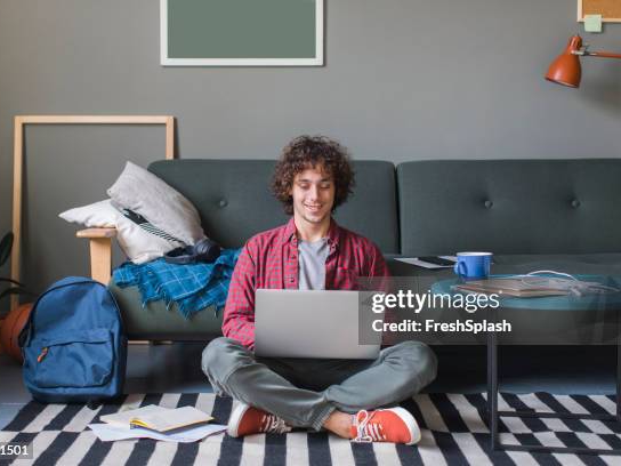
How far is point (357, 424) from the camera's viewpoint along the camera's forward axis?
6.71ft

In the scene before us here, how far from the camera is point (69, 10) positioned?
3528 millimetres

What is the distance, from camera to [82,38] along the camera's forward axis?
3.54 m

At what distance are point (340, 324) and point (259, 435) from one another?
15.2 inches

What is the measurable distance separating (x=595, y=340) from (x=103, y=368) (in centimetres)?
192

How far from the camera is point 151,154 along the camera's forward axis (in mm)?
3573

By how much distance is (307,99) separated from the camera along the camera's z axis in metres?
3.60

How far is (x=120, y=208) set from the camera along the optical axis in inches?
115

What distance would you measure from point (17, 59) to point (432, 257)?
210cm

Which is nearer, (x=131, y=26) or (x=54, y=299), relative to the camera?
(x=54, y=299)

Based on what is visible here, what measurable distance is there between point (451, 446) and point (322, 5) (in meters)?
2.20

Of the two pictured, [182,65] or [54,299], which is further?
[182,65]

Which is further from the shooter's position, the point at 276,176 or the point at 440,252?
the point at 440,252

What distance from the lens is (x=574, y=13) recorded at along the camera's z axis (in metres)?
3.59

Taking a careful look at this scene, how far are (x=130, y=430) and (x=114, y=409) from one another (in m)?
0.29

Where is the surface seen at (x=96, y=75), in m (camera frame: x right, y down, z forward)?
(-0.98, -0.72, 3.55)

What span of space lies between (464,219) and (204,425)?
1.54 meters

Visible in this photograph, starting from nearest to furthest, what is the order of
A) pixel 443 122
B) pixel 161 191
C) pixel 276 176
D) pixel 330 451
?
pixel 330 451 → pixel 276 176 → pixel 161 191 → pixel 443 122

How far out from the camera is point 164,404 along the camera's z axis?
2.43m

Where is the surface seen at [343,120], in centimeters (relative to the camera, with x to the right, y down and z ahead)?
(15, -52, 361)

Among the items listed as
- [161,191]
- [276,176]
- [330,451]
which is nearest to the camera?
[330,451]

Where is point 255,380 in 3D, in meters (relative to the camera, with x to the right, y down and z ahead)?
(-0.14, 0.39, 2.03)

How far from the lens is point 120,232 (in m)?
2.82
